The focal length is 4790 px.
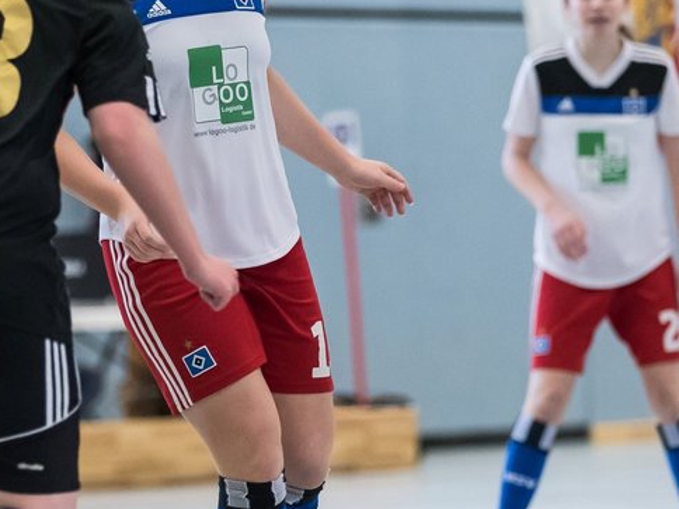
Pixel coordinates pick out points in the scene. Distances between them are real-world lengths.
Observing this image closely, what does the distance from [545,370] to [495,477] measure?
12.5 meters

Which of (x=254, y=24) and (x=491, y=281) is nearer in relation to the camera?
(x=254, y=24)

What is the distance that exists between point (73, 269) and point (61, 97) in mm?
20691

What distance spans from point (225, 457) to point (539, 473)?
17.4ft

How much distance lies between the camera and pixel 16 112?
6.82 meters

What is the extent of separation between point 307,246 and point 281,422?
22971mm

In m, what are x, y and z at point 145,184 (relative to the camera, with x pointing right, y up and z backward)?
(-0.28, 0.10, -6.83)

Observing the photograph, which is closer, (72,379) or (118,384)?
(72,379)

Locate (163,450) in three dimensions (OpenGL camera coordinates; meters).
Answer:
(-0.98, -1.09, -26.69)

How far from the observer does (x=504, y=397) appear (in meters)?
34.1

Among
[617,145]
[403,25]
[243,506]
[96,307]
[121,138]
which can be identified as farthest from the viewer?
[403,25]

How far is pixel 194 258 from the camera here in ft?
22.6

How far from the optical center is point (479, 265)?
3398cm

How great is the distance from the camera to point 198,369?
8.43 meters

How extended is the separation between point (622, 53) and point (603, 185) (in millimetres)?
533

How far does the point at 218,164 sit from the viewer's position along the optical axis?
8782 mm

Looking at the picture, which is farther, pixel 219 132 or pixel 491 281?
pixel 491 281

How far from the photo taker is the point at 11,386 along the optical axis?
265 inches

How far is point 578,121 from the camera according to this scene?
1435cm

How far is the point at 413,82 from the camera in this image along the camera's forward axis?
33.4 metres

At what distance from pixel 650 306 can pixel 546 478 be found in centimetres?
1095

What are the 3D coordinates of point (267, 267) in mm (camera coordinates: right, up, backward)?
(-133, -23, -8860)

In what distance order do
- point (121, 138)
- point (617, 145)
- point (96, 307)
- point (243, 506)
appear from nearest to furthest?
point (121, 138)
point (243, 506)
point (617, 145)
point (96, 307)
